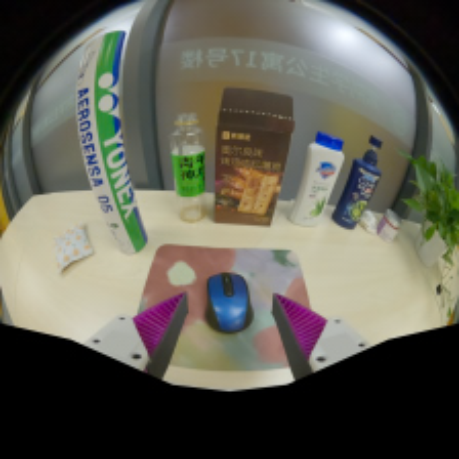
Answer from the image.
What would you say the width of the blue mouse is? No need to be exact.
5 centimetres

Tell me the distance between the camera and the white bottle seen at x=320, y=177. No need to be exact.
30 centimetres

